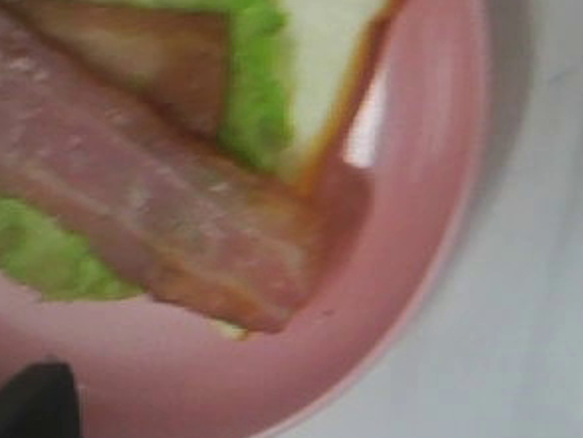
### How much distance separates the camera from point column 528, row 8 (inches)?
about 10.3 inches

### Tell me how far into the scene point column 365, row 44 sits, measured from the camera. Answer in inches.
about 10.0 inches

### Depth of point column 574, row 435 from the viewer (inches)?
about 11.1 inches

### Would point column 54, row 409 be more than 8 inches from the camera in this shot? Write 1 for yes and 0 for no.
0

